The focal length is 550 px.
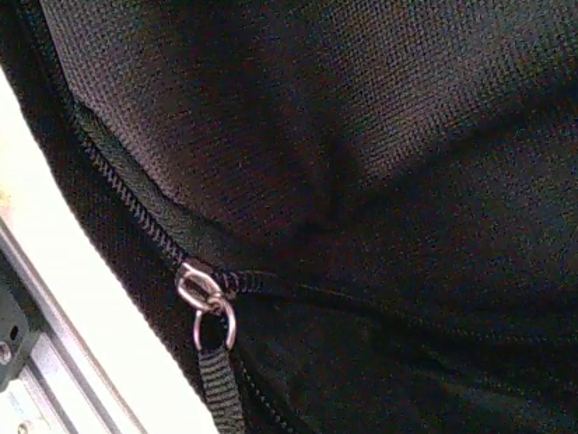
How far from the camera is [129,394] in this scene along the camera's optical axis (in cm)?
26.6

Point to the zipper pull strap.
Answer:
(221, 392)

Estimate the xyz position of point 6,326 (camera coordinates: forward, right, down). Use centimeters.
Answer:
(30.9, -16.8, 6.5)

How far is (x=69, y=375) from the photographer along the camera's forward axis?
0.956 feet

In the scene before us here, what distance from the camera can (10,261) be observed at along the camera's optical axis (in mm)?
322

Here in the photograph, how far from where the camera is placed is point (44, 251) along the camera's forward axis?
302 millimetres

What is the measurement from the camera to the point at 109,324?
0.273m

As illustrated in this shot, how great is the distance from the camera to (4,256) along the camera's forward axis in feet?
1.063

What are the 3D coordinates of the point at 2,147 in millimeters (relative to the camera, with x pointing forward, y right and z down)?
(324, -174, -42)

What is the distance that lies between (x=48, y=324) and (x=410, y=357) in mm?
228

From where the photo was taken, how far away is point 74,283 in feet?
0.945

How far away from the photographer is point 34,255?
0.307m

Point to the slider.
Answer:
(202, 290)
